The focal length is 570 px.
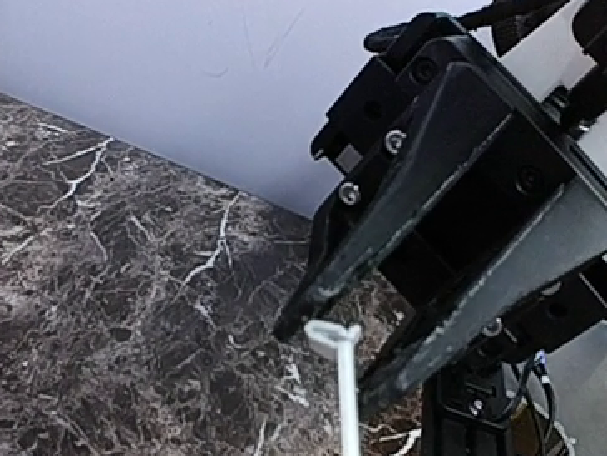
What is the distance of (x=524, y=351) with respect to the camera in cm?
16.8

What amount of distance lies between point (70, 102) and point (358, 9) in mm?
420

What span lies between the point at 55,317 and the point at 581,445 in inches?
18.29

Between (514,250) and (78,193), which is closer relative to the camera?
(514,250)

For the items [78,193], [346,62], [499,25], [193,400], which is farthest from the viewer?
[346,62]

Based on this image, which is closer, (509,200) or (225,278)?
(509,200)

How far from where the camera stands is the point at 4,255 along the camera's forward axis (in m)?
0.427

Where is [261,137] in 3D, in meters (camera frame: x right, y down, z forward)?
(-0.053, -0.114, 0.711)

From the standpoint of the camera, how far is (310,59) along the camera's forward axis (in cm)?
65.8

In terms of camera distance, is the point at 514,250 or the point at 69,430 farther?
the point at 69,430

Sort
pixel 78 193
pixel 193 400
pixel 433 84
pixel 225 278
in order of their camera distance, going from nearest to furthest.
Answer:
pixel 433 84 → pixel 193 400 → pixel 225 278 → pixel 78 193

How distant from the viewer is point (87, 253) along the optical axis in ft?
1.537

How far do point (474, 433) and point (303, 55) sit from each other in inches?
18.05

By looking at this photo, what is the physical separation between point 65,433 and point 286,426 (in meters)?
0.152

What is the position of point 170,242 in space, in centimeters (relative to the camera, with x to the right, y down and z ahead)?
(-12.5, 1.3, 52.7)

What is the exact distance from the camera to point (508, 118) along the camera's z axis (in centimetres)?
13.3

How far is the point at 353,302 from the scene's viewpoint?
1.784 feet

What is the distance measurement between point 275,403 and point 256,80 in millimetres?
420

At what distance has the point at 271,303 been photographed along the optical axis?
0.498 meters

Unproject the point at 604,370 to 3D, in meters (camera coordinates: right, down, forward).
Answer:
(0.350, 0.164, 0.587)

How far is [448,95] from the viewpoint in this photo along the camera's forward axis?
12.8 centimetres

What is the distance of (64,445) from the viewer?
0.307 meters

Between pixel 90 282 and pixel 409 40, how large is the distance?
362 millimetres
